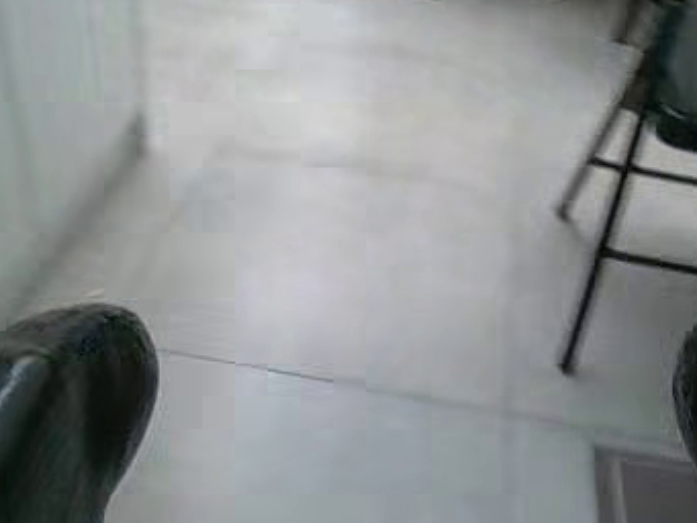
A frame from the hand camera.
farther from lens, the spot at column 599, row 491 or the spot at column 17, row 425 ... The spot at column 599, row 491
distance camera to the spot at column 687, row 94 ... 1.038 m
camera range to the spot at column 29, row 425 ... 0.069 m
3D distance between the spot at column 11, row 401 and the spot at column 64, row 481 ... 0.010 m
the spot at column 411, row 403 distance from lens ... 1.057 m
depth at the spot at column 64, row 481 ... 0.075 m
